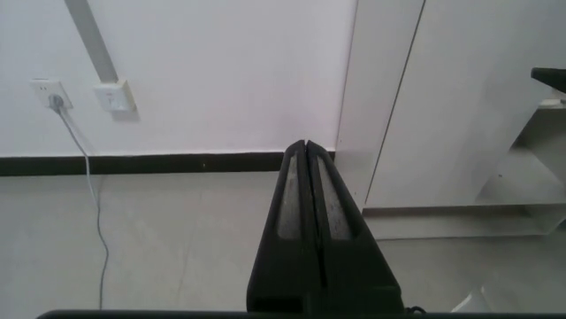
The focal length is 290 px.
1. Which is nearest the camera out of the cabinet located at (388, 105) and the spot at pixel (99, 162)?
The cabinet located at (388, 105).
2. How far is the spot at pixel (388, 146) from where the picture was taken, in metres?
0.416 metres.
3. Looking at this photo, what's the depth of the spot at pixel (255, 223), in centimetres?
61.5 centimetres.
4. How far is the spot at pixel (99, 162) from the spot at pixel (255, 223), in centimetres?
39.4 centimetres.
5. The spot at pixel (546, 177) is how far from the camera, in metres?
0.565 metres.
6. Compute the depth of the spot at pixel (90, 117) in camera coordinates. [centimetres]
60.2 centimetres.
